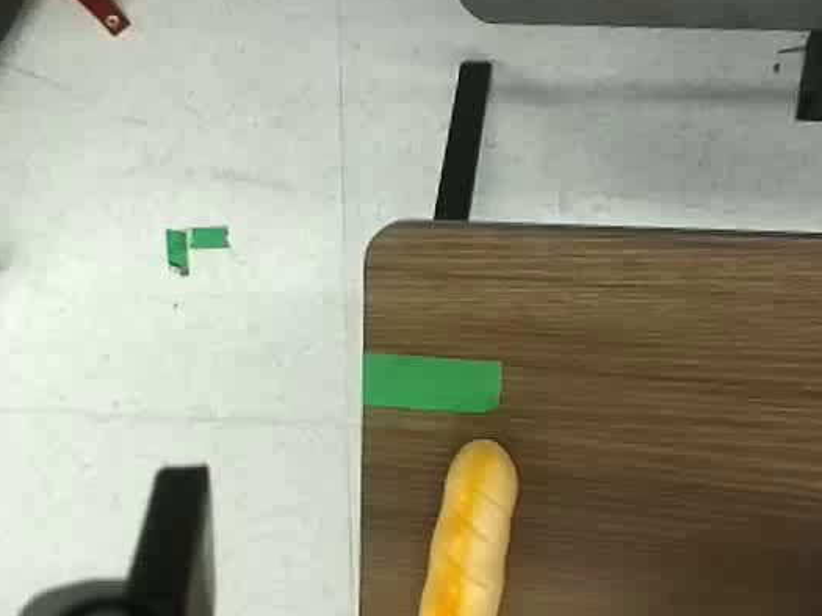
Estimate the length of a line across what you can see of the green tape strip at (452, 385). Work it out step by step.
Real size ≈ 6.1 cm
Opposite edges: (364, 380), (501, 389)
Size in the image = √((501 − 364)² + (389 − 380)²) = 137 px
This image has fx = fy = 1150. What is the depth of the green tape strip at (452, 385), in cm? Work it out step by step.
Distance = focal length × real size ÷ size in the image = 1150 × 6.1 ÷ 137 = 51.2 cm
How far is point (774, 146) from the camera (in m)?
1.094
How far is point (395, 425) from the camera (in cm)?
51.6
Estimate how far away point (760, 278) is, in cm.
46.5
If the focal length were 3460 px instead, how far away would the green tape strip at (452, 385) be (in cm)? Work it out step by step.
Distance = focal length × real size ÷ size in the image = 3460 × 6.1 ÷ 137 = 154.1 cm
